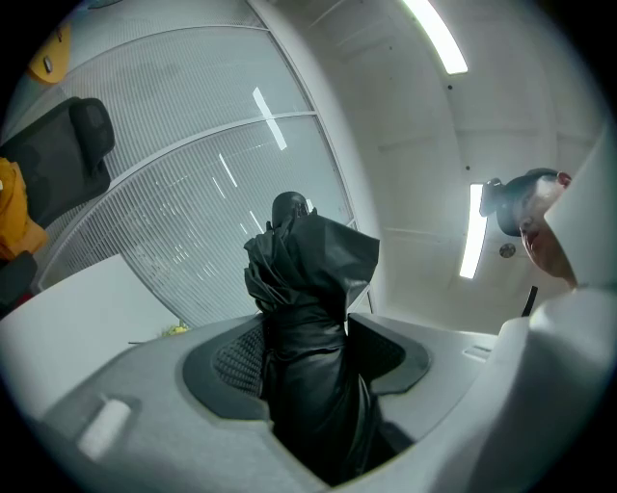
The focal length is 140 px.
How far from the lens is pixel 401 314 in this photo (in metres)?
2.638

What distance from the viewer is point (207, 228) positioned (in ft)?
2.284

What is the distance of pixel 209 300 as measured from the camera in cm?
73.2

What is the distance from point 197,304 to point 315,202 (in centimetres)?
110.6

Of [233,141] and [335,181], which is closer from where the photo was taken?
[233,141]

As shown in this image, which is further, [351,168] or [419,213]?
[419,213]

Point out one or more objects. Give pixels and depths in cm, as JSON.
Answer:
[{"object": "umbrella", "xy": [308, 318], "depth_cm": 8.2}]

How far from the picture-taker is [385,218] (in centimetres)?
213.5

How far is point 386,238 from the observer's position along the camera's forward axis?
2.276 metres

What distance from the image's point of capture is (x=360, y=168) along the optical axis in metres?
1.587

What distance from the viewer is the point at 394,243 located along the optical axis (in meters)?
2.215

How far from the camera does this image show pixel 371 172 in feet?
5.841

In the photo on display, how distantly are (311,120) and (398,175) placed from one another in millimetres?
1486

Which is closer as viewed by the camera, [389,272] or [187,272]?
[187,272]

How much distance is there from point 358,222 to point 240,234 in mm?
1297

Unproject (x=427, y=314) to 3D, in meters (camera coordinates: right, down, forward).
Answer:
(2.384, 1.394, 2.262)

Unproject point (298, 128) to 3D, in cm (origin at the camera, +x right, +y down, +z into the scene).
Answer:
(-7.6, -92.4, 97.2)

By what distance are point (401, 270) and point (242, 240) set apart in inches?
103.84
